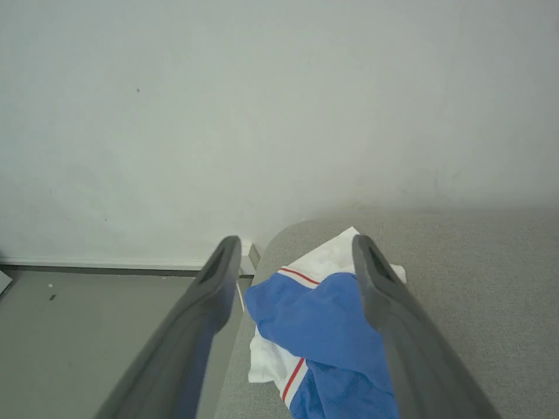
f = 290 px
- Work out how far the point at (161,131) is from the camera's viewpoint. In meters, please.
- 0.599 meters
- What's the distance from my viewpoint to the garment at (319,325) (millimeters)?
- 294 millimeters
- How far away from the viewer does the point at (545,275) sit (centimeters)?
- 32.6 centimeters
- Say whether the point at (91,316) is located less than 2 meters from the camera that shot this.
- Yes
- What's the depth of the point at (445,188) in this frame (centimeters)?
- 51.2 centimeters
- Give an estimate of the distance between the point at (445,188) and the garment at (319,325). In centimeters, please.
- 38.0 centimeters
